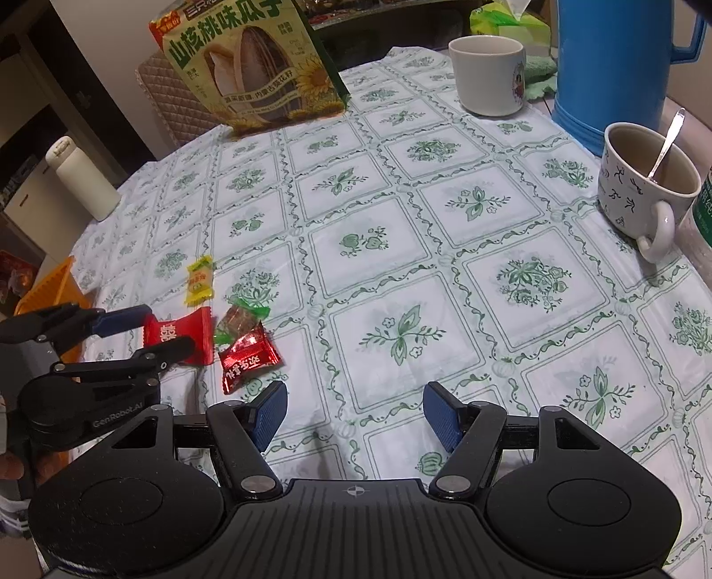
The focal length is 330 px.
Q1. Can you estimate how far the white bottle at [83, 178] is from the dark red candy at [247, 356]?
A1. 51.8 cm.

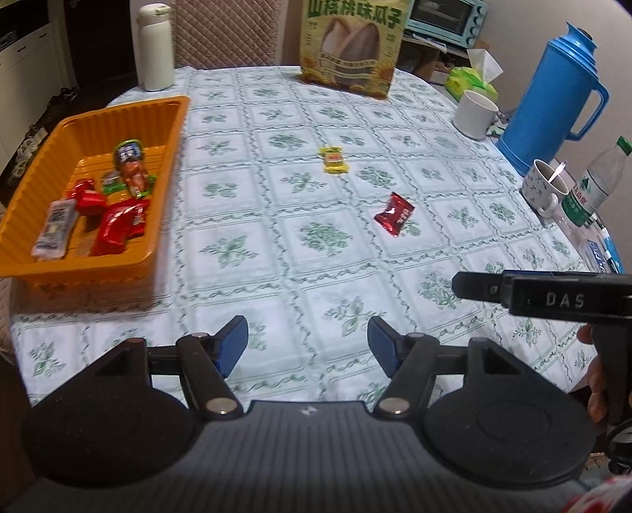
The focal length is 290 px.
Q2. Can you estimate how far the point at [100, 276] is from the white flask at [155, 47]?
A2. 47.0 cm.

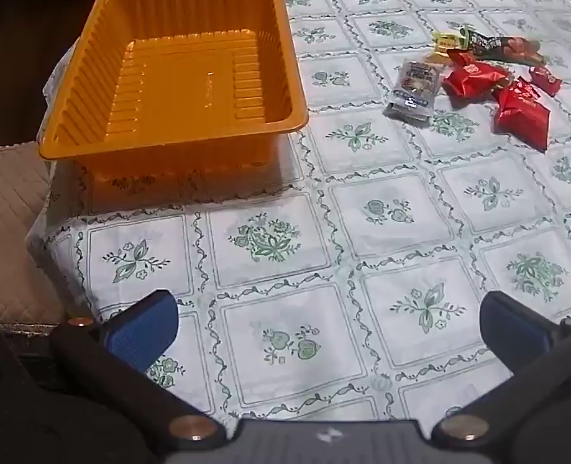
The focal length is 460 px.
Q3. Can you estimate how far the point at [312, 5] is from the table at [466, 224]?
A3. 36.6 cm.

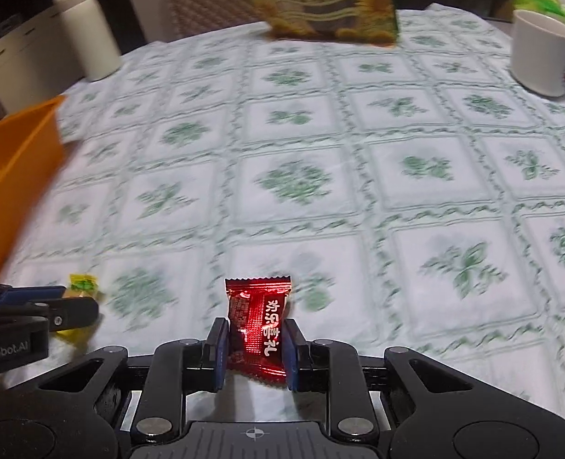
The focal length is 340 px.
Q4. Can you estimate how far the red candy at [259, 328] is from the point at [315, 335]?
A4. 4.3 cm.

